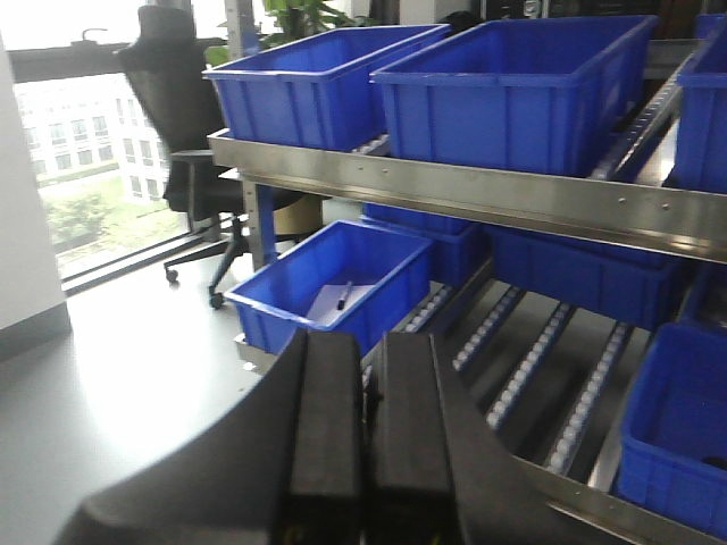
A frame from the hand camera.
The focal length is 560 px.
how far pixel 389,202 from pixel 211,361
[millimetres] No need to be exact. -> roughly 1053 mm
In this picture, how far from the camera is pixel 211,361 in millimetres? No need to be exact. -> roughly 1854 mm
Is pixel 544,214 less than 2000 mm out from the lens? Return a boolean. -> true
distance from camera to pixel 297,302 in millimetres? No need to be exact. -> roughly 1663 mm
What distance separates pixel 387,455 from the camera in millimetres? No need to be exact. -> roughly 81 mm
